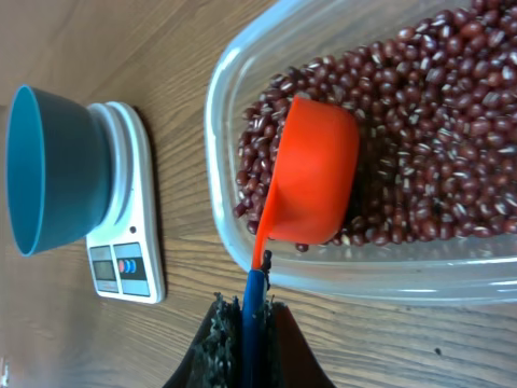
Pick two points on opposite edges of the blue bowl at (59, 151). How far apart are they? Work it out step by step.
Physical size ≈ 13.8 cm
Edges: (58, 96), (58, 246)
Apparent size = 246 - 96 = 150 px
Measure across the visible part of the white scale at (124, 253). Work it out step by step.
Physical size ≈ 20.9 cm
Edges: (108, 102), (129, 299)
Apparent size = √((129 - 108)² + (299 - 102)²) = 198 px
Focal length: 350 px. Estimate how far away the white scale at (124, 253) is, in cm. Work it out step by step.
Distance from the camera = focal length × physical size / apparent size = 350 × 20.9 / 198 = 36.9 cm
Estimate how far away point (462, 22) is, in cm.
13.5
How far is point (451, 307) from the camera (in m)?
0.17
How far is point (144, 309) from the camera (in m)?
0.38
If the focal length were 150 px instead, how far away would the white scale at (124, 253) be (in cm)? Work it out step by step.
Distance from the camera = focal length × physical size / apparent size = 150 × 20.9 / 198 = 15.8 cm
